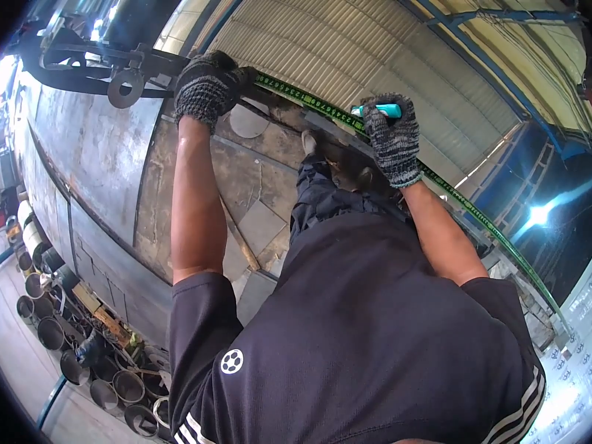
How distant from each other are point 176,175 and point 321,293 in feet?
0.82

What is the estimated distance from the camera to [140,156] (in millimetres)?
1503

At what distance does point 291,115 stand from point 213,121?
1100 mm

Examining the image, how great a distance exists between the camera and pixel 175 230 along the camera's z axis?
0.30m

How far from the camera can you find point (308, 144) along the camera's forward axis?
1.26 metres

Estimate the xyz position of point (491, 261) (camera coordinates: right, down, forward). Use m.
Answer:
(1.609, 0.345, 1.336)

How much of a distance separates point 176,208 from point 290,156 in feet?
3.74

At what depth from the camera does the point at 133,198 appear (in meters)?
1.68

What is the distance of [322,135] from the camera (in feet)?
4.17

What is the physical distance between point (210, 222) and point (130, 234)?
2200 millimetres

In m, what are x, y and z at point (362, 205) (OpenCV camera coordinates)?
(0.180, -0.043, 0.600)

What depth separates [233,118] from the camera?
128.5 cm

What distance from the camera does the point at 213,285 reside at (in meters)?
0.26

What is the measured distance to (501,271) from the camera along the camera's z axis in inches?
54.49

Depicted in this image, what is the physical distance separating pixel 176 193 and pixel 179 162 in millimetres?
44

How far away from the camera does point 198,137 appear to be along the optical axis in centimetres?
27.1

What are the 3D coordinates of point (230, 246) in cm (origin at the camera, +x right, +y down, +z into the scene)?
(-49.3, 18.7, 165.6)
